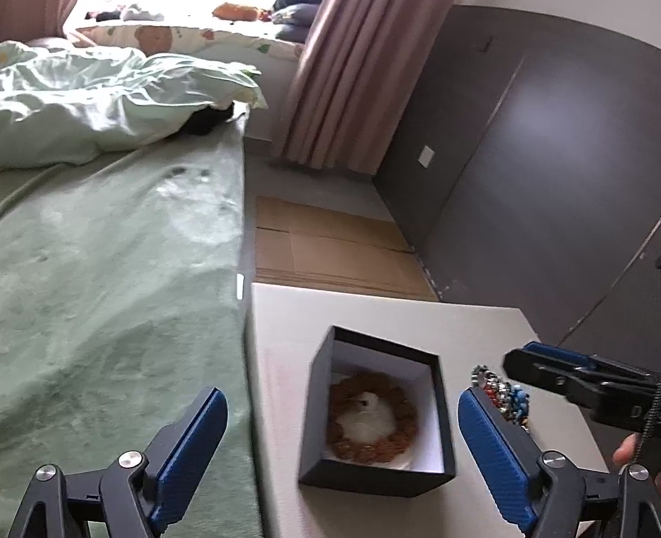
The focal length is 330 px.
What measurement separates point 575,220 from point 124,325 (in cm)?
96.6

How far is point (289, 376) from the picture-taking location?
0.906 feet

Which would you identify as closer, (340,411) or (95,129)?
(340,411)

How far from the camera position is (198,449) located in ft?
0.265

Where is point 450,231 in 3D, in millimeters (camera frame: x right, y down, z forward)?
(454, -146, 1207)

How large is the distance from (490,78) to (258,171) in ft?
3.683

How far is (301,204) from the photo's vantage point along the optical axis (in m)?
1.429

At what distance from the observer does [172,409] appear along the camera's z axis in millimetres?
215

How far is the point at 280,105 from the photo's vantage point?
1533 millimetres

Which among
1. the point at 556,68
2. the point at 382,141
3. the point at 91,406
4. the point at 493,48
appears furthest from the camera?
the point at 382,141

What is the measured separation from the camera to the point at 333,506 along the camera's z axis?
19.6cm

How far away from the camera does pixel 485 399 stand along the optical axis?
98 millimetres

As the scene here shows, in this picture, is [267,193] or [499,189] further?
[267,193]

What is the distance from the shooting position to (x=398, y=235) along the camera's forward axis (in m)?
1.499

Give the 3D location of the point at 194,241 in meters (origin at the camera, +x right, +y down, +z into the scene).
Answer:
(-0.161, -0.035, 0.374)

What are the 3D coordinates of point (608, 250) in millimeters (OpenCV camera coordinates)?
(675, -64, 603)

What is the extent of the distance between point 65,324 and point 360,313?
30.6 centimetres

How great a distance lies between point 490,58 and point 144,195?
1310mm

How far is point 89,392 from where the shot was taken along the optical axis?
194 mm

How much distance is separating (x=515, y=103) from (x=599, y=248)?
595 millimetres

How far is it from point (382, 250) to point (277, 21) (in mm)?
1349

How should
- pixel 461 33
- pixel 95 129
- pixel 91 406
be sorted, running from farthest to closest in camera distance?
pixel 461 33, pixel 95 129, pixel 91 406
